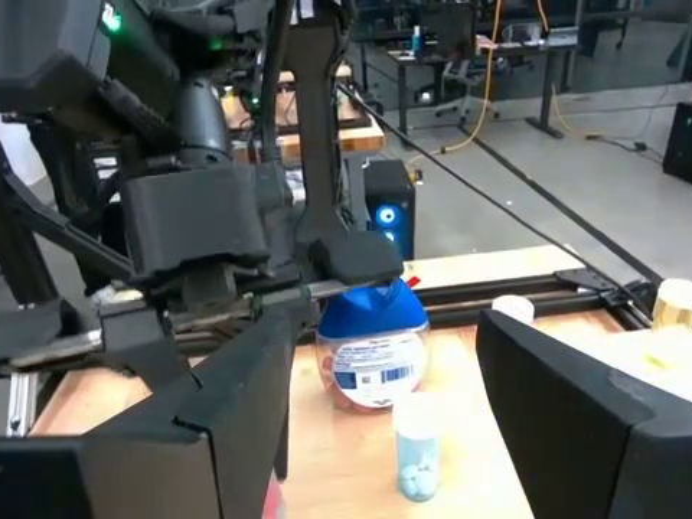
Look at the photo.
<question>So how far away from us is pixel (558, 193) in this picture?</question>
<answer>About 119.4 in.</answer>
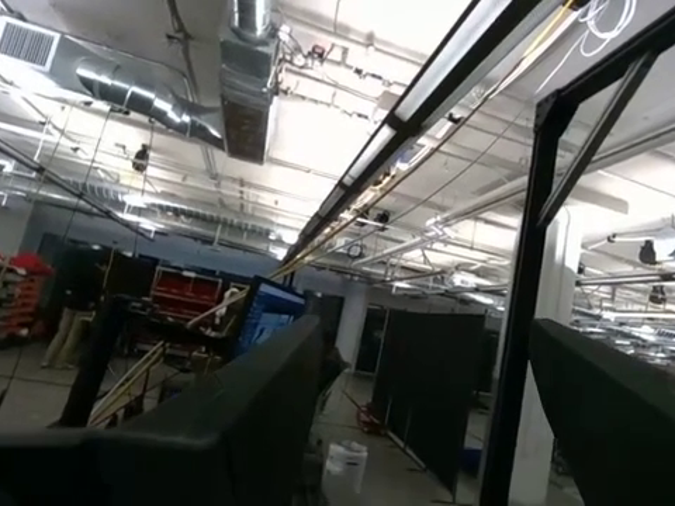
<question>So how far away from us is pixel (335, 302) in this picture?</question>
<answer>About 202.5 in.</answer>
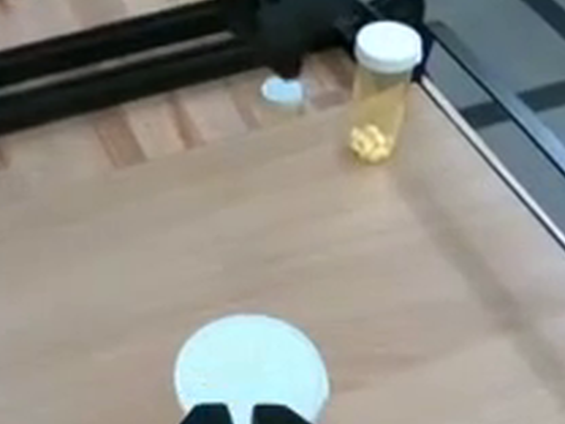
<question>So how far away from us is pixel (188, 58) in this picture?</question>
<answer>About 26.6 in.</answer>
